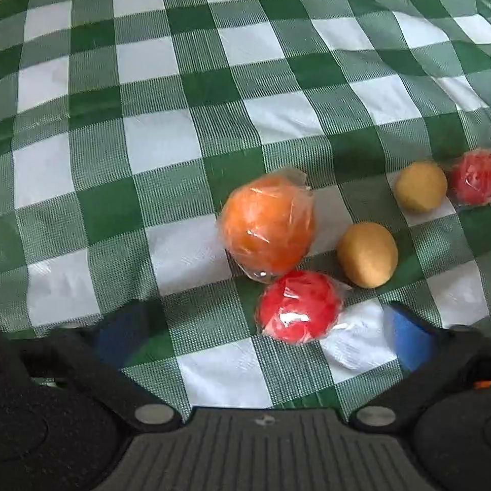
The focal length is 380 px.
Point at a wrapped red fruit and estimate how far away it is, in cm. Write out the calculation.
Position in the image: (297, 305)
Opposite edges: (261, 295), (337, 318)
Apparent size = sqrt((337 - 261)**2 + (318 - 295)**2) = 79 px
True size ~ 3.0 cm
Distance from the camera = focal length * true size / apparent size = 380 * 3.0 / 79 = 14.4 cm
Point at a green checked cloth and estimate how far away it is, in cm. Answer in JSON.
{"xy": [127, 78], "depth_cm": 18.1}
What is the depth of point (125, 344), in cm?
11.6
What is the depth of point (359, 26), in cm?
21.8
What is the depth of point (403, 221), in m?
0.177
